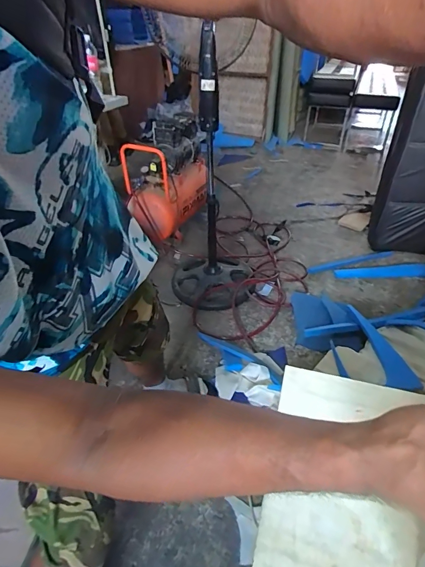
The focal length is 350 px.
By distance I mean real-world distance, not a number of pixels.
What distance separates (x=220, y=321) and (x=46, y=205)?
1.334 m

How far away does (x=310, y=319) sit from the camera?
5.246ft

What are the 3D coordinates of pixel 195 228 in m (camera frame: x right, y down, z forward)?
(-0.110, -0.362, 2.315)

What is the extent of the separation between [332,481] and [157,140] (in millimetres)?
1966

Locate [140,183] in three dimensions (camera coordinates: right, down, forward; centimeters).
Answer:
(-39.2, -54.3, 190.4)

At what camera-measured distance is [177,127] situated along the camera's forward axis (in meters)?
1.922

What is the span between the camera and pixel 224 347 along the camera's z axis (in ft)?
4.811

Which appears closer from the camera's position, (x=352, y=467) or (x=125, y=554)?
(x=352, y=467)

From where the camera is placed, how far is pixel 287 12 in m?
0.248

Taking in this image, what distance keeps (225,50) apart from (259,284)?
3.416ft

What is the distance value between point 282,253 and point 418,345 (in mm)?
966

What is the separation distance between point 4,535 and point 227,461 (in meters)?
0.904

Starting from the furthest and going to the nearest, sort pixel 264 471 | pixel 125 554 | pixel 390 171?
pixel 390 171, pixel 125 554, pixel 264 471

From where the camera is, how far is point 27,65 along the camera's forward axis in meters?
0.216

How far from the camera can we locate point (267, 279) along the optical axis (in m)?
1.817

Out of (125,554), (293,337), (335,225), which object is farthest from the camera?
(335,225)

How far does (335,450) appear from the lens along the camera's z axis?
0.767 ft

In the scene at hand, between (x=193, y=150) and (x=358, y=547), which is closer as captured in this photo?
(x=358, y=547)

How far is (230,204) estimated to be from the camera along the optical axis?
2.717 m

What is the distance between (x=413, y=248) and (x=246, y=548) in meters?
1.821

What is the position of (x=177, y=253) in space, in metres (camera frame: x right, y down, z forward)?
(-0.201, -0.174, 2.014)

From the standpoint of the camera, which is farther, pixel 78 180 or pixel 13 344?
pixel 78 180

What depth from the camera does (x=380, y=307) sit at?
1.698m
